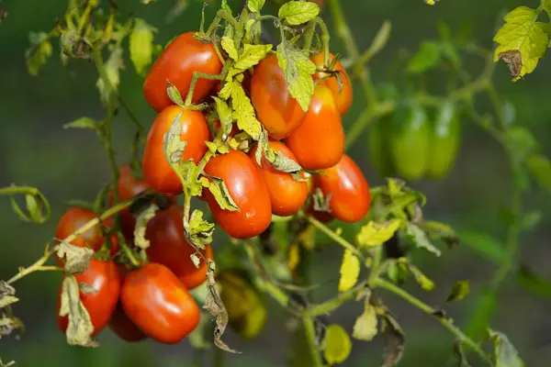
### Tell me if the green unripe tomato at <410, 140> would slide into a 6.6 centimeters opening without touching the sides.
yes

### I'm curious how wide the green stem at <434, 315> is. Tell me briefly.
The width of the green stem at <434, 315> is 0.5 centimeters.

### Please work out how wide the elongated plum tomato at <156, 148> is. Tell me briefly.
Width-wise, the elongated plum tomato at <156, 148> comes in at 3.7 centimeters.

### So how long's the green unripe tomato at <410, 140>? Tell me briefly.
End to end, the green unripe tomato at <410, 140> spans about 8.0 centimeters.

